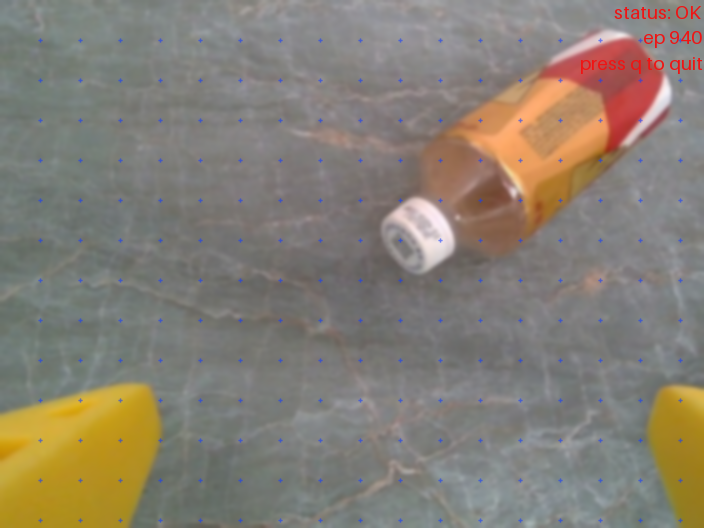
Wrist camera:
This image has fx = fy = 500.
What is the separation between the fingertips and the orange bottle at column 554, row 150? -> approximately 161 mm
